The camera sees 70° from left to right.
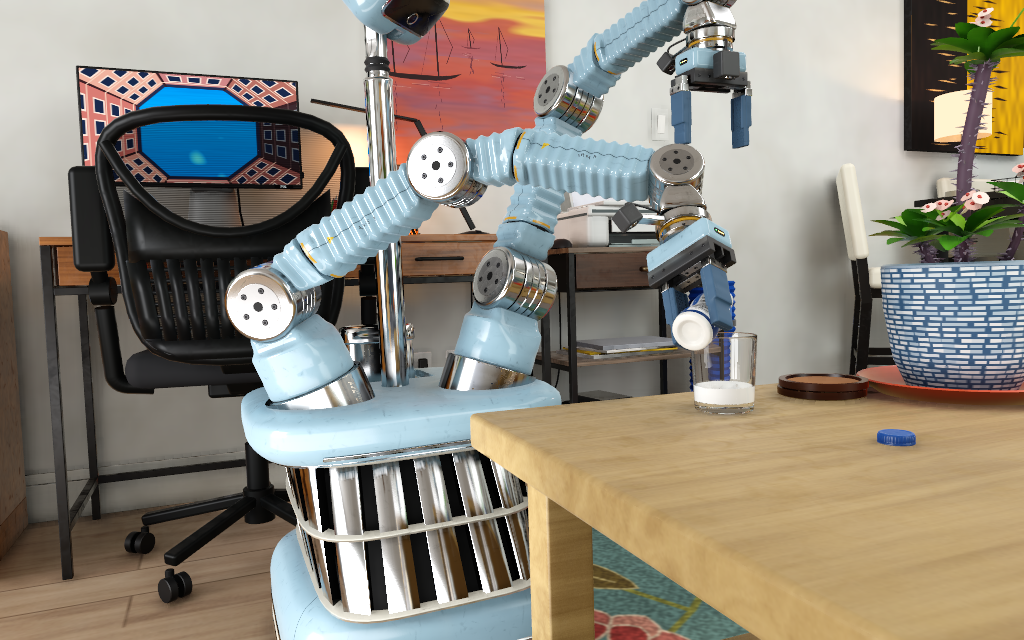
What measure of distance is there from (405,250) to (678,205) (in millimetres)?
1093

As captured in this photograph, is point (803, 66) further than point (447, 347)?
Yes

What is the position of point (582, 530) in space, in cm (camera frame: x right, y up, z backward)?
(8.4, -25.0, -86.9)

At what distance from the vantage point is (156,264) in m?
1.476

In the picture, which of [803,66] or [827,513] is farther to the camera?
[803,66]

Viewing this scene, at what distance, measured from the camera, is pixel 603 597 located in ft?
4.702

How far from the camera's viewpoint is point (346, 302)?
2333 mm

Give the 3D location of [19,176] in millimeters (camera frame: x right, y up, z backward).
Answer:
(-1334, 389, -1985)

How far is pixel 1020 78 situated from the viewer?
11.292 ft

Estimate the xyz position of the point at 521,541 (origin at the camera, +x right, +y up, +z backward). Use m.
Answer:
(0.015, -0.346, -1.144)

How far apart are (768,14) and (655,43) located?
6.807ft

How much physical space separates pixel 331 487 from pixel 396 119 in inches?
60.67

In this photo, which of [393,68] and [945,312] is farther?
[393,68]

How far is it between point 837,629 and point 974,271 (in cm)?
67.9

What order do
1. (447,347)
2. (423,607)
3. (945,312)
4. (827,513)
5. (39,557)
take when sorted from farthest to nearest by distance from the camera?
(447,347) > (39,557) > (423,607) > (945,312) > (827,513)

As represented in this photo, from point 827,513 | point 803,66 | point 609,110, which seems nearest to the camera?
point 827,513

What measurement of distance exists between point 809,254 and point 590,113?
6.833 ft

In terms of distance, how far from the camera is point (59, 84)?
2.011m

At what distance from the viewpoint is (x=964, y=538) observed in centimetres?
45.6

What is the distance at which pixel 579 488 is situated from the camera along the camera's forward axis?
637 millimetres

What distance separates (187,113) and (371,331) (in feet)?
1.864

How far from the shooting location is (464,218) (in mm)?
2342

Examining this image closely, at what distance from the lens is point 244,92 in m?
2.005
